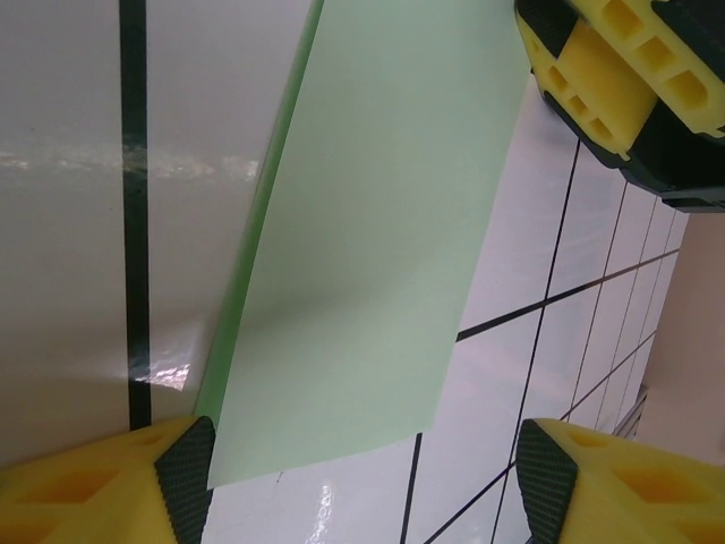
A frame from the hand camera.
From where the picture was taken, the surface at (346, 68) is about 4.0 in away.
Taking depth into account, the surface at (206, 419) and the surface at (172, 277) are 1.2 in apart.
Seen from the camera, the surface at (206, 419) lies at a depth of 3.6 in.
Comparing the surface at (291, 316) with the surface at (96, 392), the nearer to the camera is the surface at (96, 392).
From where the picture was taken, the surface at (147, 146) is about 2.9 in away.
